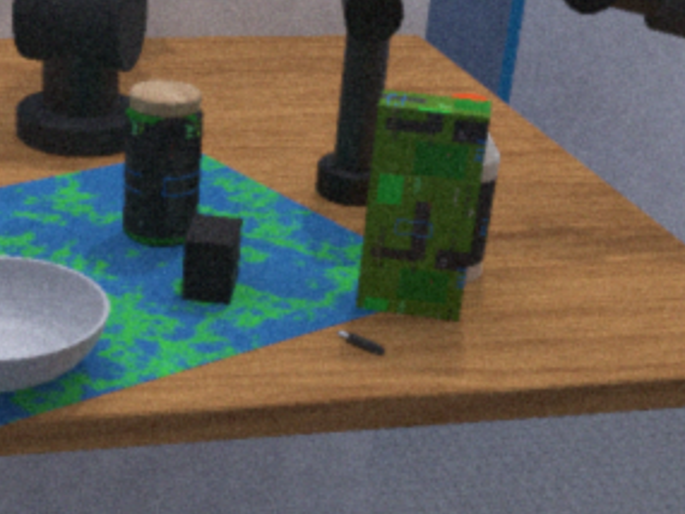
### Need the farther of the box located at 212,258 and the surface at 114,75 from the camera.
the surface at 114,75

### Pick the nearer of the surface at 287,243 and the surface at 25,73.
the surface at 287,243

### What's the depth to the surface at 380,275, in feet?
approx. 3.8 ft

### I'd like the distance from the camera to the surface at 419,435. Answer in feet.
approx. 9.1 ft

